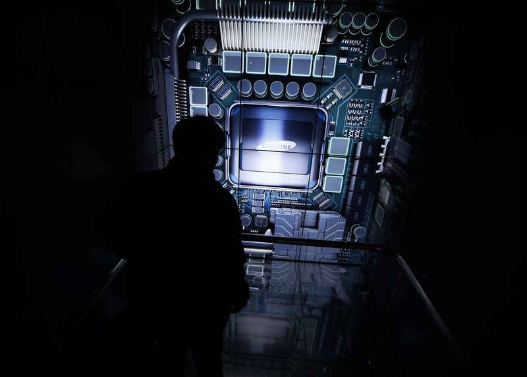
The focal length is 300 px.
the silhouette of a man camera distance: 1.54 m
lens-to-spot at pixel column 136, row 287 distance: 1.60 m
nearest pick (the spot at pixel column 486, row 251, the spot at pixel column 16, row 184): the spot at pixel column 16, row 184
